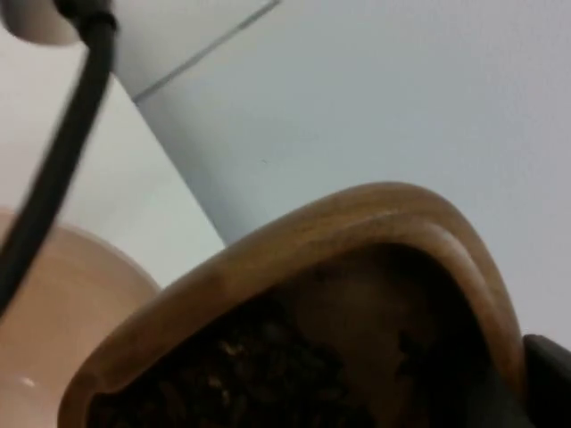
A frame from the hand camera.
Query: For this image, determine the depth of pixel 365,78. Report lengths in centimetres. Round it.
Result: Around 42 cm.
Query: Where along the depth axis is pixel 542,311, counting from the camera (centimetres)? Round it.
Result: Around 47 cm.
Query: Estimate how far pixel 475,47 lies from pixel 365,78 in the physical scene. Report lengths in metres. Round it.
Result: Around 0.08 m.
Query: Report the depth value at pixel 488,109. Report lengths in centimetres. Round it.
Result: Around 39 cm.
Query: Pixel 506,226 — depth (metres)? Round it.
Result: Around 0.44 m.
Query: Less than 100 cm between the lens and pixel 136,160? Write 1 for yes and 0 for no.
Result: 1
